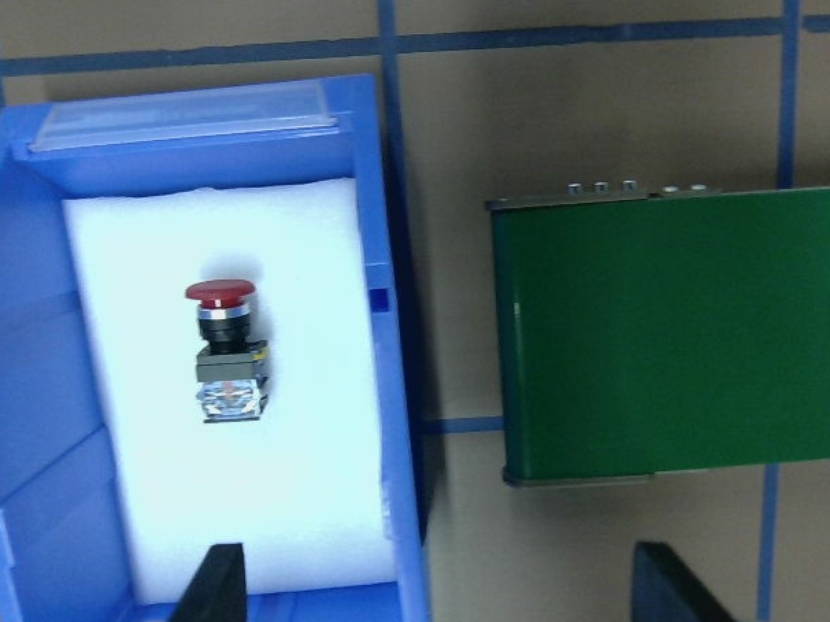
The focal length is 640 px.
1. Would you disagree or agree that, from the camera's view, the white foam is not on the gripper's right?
agree
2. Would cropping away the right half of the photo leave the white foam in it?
yes
